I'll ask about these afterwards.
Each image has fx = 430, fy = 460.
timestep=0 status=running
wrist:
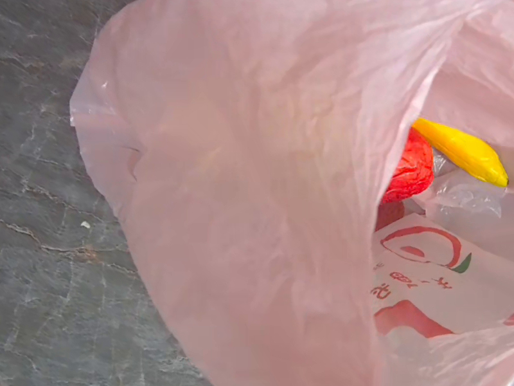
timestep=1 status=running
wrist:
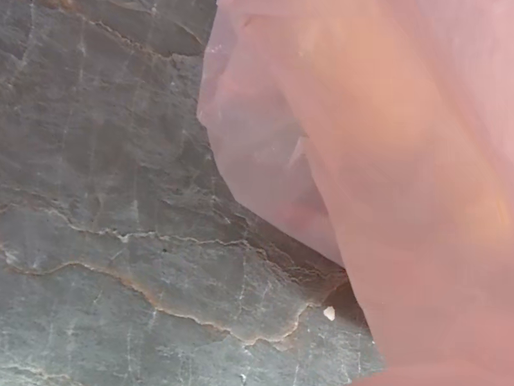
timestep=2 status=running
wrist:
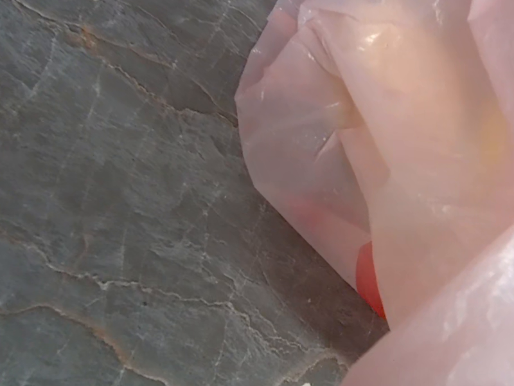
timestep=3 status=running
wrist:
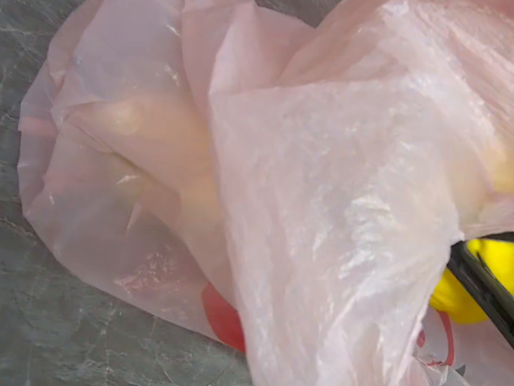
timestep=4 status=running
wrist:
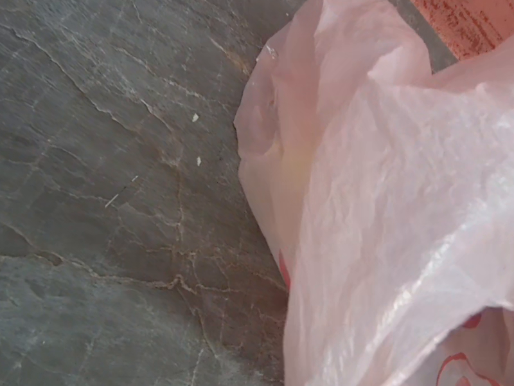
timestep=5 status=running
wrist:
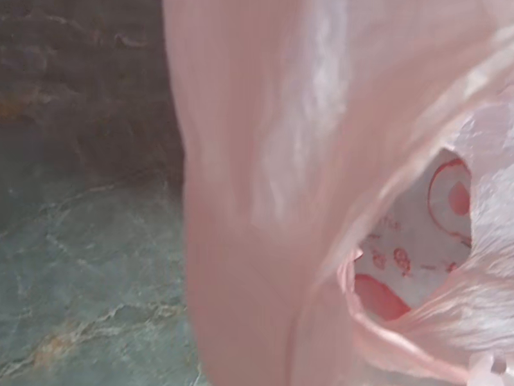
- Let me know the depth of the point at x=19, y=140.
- Approximately 21.9 centimeters
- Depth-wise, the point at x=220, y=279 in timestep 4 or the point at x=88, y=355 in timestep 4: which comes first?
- The point at x=88, y=355 in timestep 4
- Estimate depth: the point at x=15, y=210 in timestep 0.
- Approximately 32.7 centimeters
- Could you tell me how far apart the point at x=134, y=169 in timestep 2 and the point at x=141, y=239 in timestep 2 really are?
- Approximately 2.8 centimeters
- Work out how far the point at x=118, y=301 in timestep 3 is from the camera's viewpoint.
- Approximately 24.7 centimeters
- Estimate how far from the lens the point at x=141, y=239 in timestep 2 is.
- Approximately 19.4 centimeters
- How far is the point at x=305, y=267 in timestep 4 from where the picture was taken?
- Approximately 9.9 centimeters
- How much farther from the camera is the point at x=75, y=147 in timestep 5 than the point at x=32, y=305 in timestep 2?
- 4.6 centimeters
